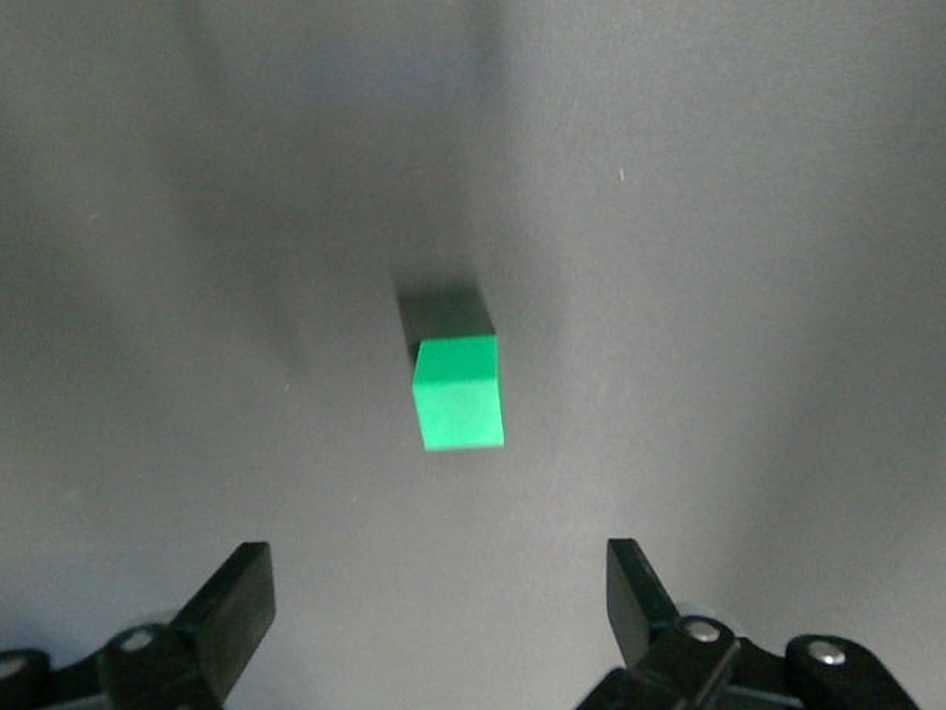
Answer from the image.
### Check whether the width of the green cube is under 0.98 inches.
(1) No
(2) Yes
(1)

### what is distance of the green cube to the camera
(1) 6.6 inches
(2) 13.1 inches
(3) 9.3 inches
(4) 4.6 inches
(3)

